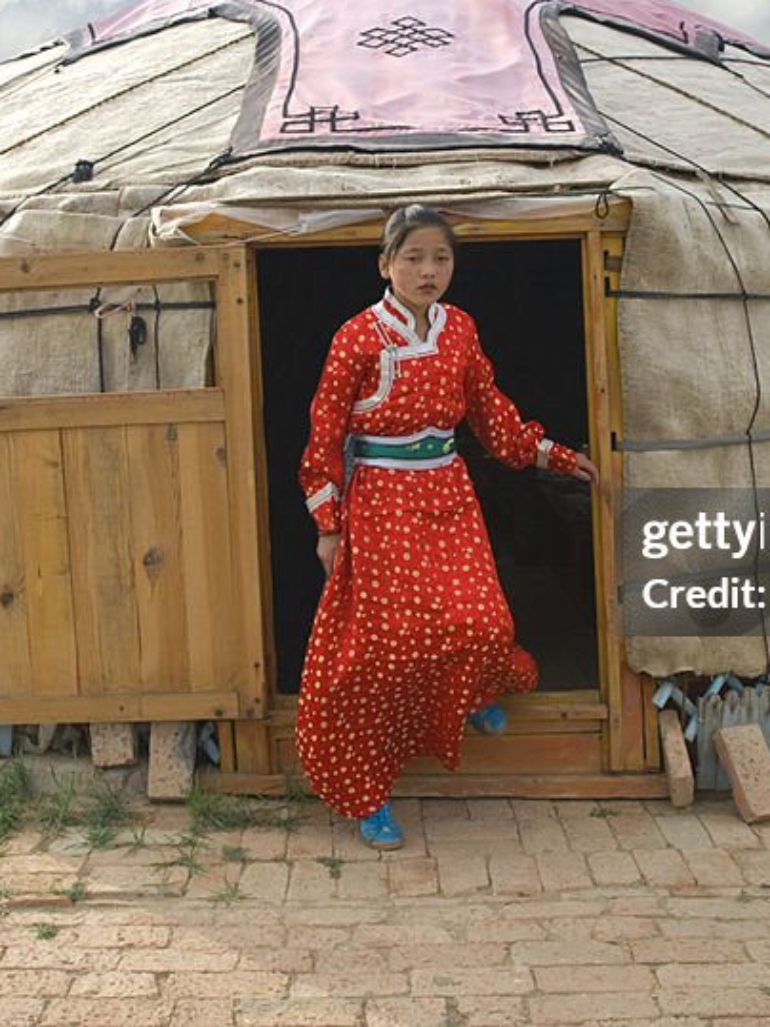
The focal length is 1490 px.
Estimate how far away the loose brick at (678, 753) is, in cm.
385.9
